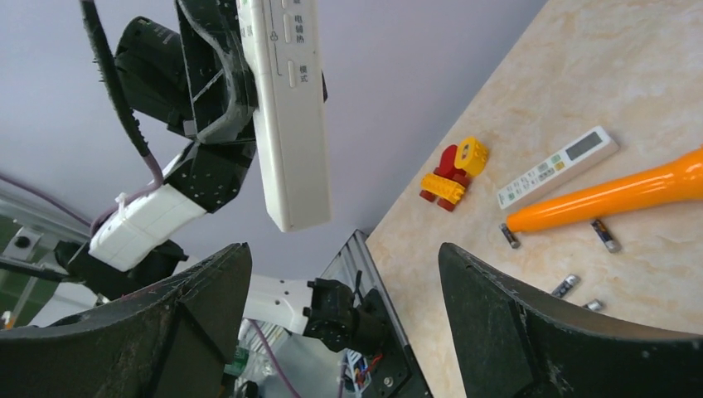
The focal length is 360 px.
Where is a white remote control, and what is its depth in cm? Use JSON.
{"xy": [593, 147], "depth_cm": 41.3}
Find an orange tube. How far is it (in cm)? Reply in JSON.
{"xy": [667, 184], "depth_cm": 31.4}
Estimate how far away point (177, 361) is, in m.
0.087
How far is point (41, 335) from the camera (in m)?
0.051
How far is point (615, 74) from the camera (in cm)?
45.9
